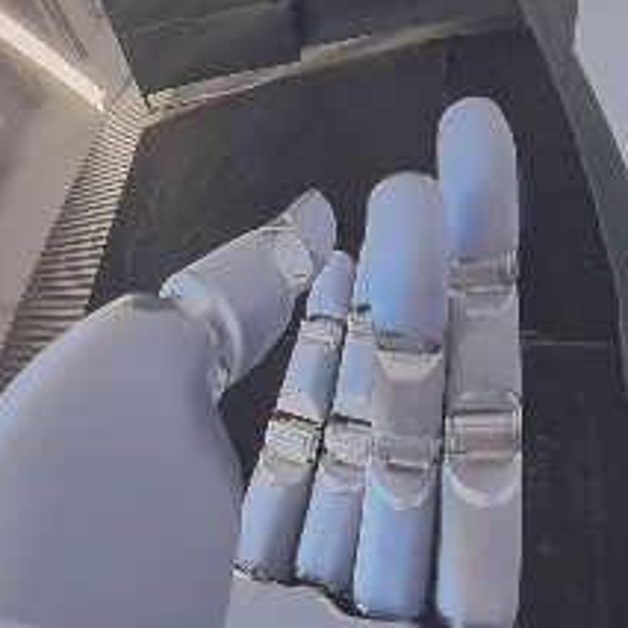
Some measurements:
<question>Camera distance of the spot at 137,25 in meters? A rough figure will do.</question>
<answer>Approximately 1.15 m</answer>
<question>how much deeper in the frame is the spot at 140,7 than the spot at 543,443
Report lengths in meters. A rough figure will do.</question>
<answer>Approximately 0.44 m</answer>
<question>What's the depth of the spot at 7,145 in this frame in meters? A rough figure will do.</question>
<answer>Approximately 1.58 m</answer>
